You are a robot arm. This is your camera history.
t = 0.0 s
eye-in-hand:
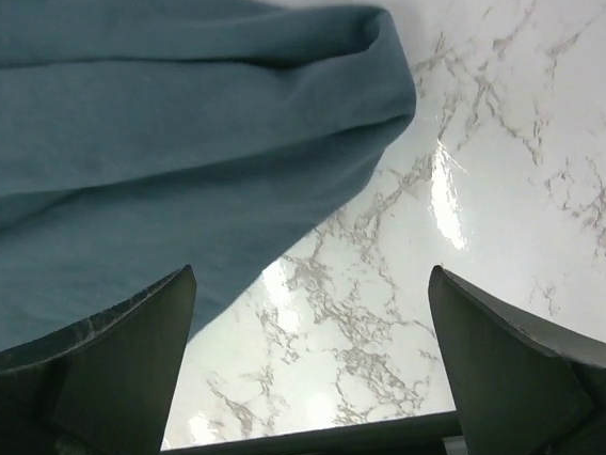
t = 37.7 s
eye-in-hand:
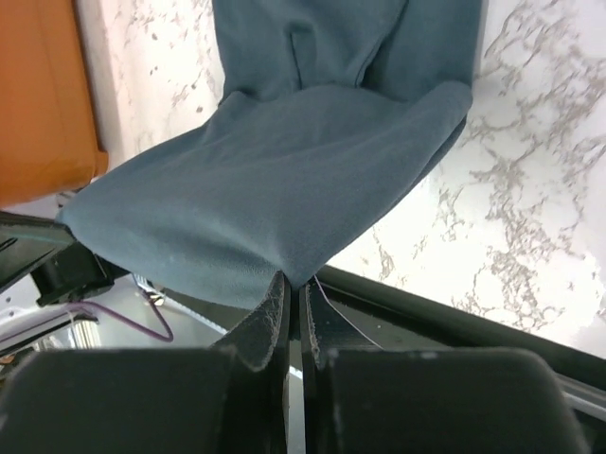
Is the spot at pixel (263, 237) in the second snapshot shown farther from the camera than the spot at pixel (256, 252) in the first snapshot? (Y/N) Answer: N
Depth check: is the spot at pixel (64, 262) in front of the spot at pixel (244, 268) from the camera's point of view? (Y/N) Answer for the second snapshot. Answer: N
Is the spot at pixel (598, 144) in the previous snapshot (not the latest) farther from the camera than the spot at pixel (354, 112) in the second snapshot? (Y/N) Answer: N
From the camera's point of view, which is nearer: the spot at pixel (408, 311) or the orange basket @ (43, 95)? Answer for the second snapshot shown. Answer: the spot at pixel (408, 311)
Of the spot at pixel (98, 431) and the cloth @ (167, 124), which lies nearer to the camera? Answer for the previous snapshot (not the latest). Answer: the spot at pixel (98, 431)
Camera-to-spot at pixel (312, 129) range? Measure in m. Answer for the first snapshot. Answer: 0.188 m
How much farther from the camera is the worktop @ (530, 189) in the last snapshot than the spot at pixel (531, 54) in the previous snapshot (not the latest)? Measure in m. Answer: 0.042 m
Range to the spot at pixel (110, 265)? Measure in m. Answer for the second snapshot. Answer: 0.520 m
